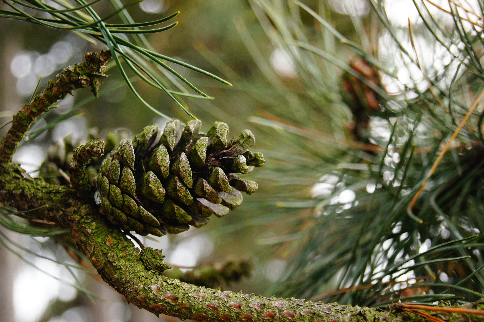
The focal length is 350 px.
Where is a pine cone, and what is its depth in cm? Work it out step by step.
Location: (175, 177)
Edges: (96, 199), (261, 154)
Apparent span = sqrt((261 - 96)^2 + (199 - 154)^2) = 171 px
Physical span ≈ 5.8 cm
Distance from the camera = focal length * physical span / apparent span = 350 * 5.8 / 171 = 11.9 cm
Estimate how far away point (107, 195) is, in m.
0.116
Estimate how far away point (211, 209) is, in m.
0.119
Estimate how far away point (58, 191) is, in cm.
12.8
